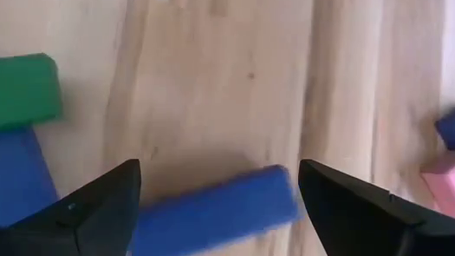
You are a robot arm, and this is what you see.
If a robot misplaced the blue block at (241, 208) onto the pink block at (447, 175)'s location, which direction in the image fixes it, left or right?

left

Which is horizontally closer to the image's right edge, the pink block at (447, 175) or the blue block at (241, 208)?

the pink block

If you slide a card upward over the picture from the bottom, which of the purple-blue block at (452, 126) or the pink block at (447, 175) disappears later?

the purple-blue block

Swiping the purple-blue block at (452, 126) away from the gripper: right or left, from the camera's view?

right

